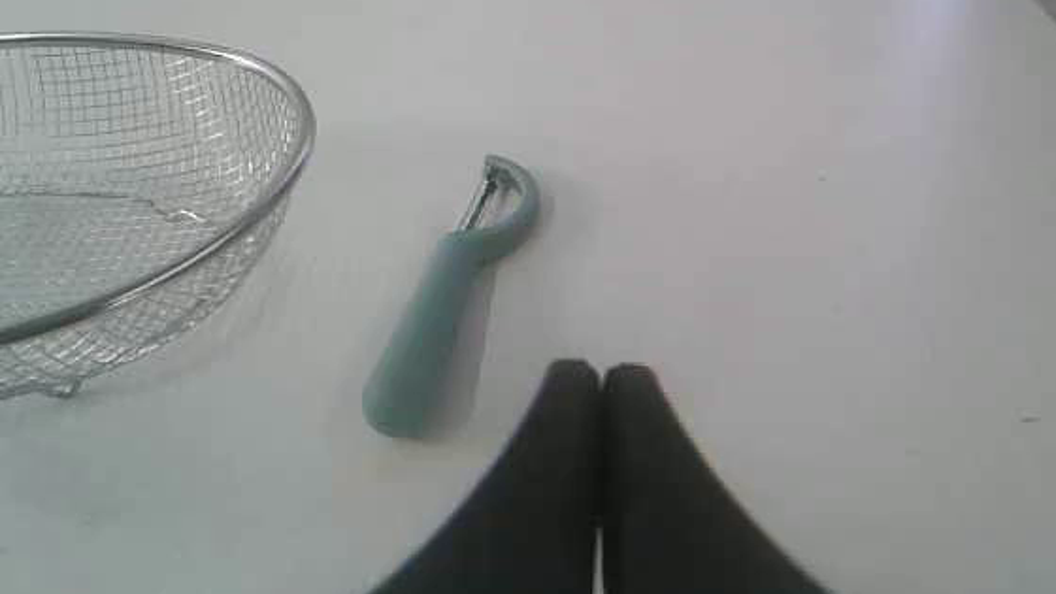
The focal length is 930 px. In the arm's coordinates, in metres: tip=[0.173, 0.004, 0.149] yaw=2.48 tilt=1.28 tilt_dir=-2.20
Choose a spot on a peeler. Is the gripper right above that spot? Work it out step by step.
Peeler: at (444, 313)
Going straight down, the gripper lands: below the image
Gap right in the image ≈ -0.071 m
Gap up in the image ≈ 0.178 m
Image right, in the arm's axes = (cos(yaw), sin(yaw)) = (cos(2.48), sin(2.48)) = (-0.789, 0.614)
Image up, in the arm's axes = (-sin(yaw), cos(yaw)) = (-0.614, -0.789)
Move = gap right × image right + gap up × image up = -0.071 × (-0.789, 0.614) + 0.178 × (-0.614, -0.789) = (-0.053, -0.184) m
Target = tip + move = (0.173, 0.004) + (-0.053, -0.184) = (0.120, -0.180) m
Distance to move = √((-0.053)² + (-0.184)²) = 0.191 m
Lined up (within 0.02 m)? 0.191 ≥ 0.02, so no
